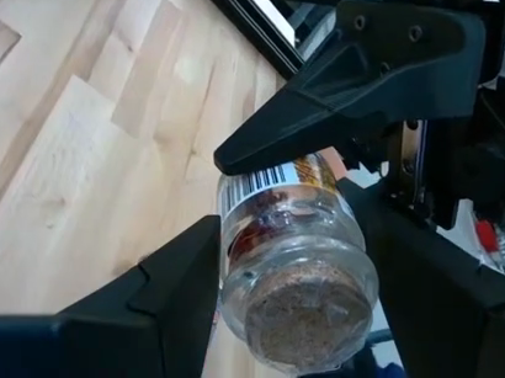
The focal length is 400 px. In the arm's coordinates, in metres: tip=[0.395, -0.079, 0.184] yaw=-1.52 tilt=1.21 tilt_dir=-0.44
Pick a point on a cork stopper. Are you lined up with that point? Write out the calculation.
Cork stopper: at (309, 303)
Where the gripper would land if it went straight down: (296, 229)
Gap right in the image: about -0.014 m, ignoring height (the point only appears right of the landing spot because of the viewpoint)
Gap up in the image: about -0.025 m
Image right, in the arm's axes = (cos(yaw), sin(yaw)) = (cos(-1.52), sin(-1.52)) = (0.051, -0.999)
Image up, in the arm's axes = (-sin(yaw), cos(yaw)) = (0.999, 0.051)
Move = gap right * image right + gap up * image up = -0.014 * (0.051, -0.999) + (-0.025) * (0.999, 0.051) = (-0.026, 0.013) m
New position = tip + move = (0.395, -0.079) + (-0.026, 0.013) = (0.369, -0.066) m
Distance to move = sqrt((-0.026)^2 + 0.013^2) = 0.029 m
Lined up (within 0.02 m)? 0.029 >= 0.02, so no
